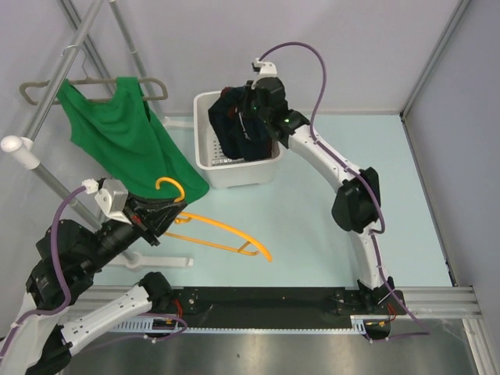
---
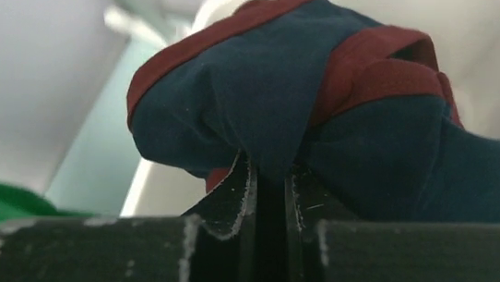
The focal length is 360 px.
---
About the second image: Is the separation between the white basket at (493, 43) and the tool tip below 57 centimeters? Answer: Yes.
